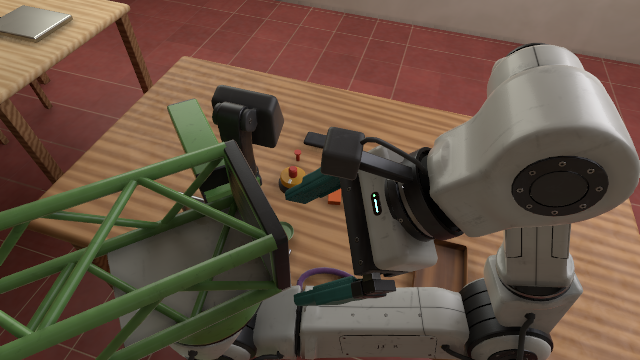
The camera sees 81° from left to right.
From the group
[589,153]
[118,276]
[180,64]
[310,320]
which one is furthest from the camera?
[180,64]

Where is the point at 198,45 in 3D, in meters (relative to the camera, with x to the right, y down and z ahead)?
(-0.997, -1.103, 3.084)

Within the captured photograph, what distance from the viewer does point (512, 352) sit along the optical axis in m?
0.43

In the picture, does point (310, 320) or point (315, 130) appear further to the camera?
point (315, 130)

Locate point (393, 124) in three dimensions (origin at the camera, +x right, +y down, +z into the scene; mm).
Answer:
(263, -199, 1347)

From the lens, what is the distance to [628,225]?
1.09 meters

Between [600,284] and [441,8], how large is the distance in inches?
114.13

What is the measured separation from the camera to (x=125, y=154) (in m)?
1.21

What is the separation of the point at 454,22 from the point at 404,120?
7.979 ft

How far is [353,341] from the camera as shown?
0.48 metres

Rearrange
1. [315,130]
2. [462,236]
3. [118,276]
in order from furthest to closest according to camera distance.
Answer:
[315,130] > [462,236] > [118,276]

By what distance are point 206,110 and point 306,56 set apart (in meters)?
1.85

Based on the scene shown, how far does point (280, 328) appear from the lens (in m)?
0.48

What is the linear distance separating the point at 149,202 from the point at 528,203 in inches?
42.08

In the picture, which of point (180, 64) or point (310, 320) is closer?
point (310, 320)

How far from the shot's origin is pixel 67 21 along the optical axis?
187.4cm

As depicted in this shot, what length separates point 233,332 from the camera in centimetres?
41.1

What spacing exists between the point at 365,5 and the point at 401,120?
97.85 inches

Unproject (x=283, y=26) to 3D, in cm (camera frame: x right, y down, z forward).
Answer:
(-32.3, -136.0, 333.0)

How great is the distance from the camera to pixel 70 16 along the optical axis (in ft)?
6.18

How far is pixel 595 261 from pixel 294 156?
903 millimetres

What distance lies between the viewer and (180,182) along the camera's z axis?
3.748ft

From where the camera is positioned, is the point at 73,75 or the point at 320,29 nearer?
the point at 73,75
